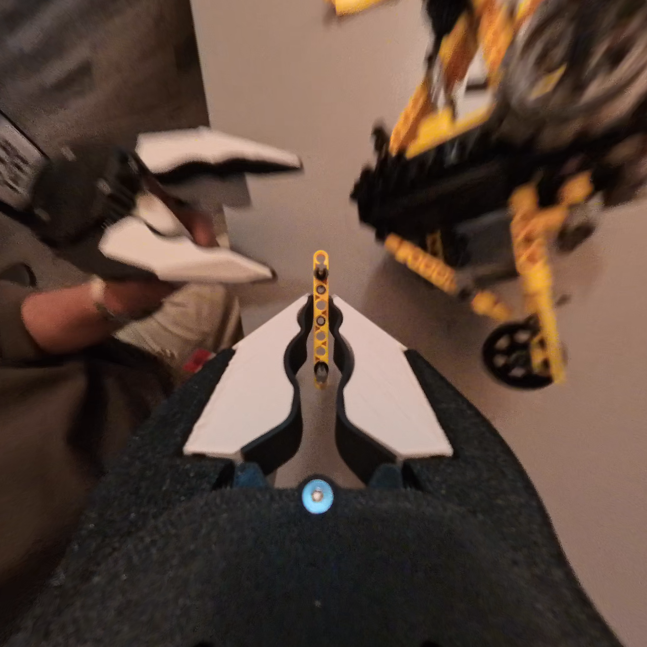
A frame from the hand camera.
Along the camera's viewing axis, point x=233, y=170 is 17 centimetres out.
Comparing the model at x=490, y=175 with point x=560, y=343, the nearer to the camera is the model at x=490, y=175.
Looking at point x=234, y=34 and point x=466, y=105, what sits nearer the lens is point x=466, y=105.
From the camera's viewpoint, the closer of point x=253, y=188 and point x=107, y=212 is point x=107, y=212.
The actual distance between the model at x=490, y=175 and point x=234, y=34 is close to 31 centimetres.
The estimated depth of point x=294, y=576 from the camera is 4 centimetres.
